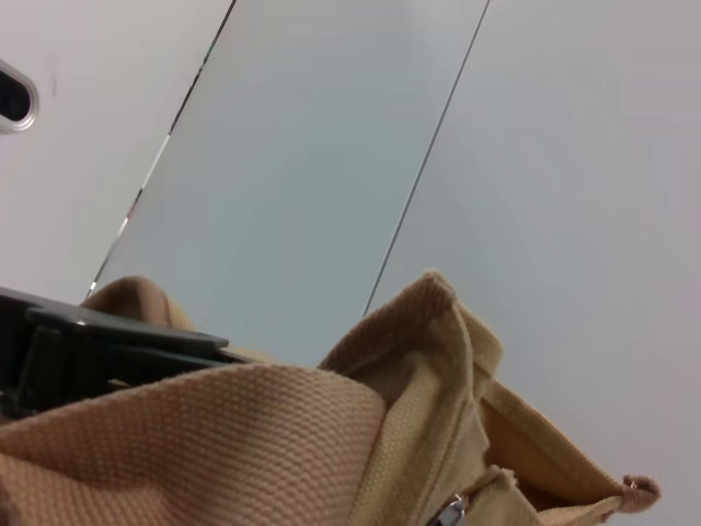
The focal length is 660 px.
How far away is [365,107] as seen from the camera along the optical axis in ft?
2.718

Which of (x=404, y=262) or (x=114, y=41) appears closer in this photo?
(x=404, y=262)

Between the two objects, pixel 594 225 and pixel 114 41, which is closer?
pixel 594 225

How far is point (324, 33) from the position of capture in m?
0.907

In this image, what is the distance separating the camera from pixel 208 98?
95.2cm

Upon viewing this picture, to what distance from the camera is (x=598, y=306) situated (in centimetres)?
63.0

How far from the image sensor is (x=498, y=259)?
0.685 metres

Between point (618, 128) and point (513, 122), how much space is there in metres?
0.110

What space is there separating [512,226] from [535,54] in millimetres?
216

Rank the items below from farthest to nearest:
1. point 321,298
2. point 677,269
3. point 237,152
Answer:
point 237,152, point 321,298, point 677,269

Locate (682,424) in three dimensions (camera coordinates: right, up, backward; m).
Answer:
(0.275, -0.135, -0.566)

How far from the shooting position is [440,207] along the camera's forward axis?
2.409 feet

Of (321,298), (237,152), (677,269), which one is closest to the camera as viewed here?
(677,269)

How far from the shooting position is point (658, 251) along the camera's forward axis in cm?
62.7

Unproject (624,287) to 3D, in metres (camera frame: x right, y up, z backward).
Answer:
(0.250, -0.022, -0.627)

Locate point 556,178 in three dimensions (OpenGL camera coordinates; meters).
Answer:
(0.208, 0.090, -0.695)

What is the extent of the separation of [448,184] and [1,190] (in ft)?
1.716

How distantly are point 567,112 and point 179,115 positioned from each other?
0.543m

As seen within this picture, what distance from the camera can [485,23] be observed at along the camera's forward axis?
80.6 cm

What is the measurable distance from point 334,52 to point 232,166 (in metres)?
0.203

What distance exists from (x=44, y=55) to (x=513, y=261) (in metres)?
0.598

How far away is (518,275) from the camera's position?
2.199 feet
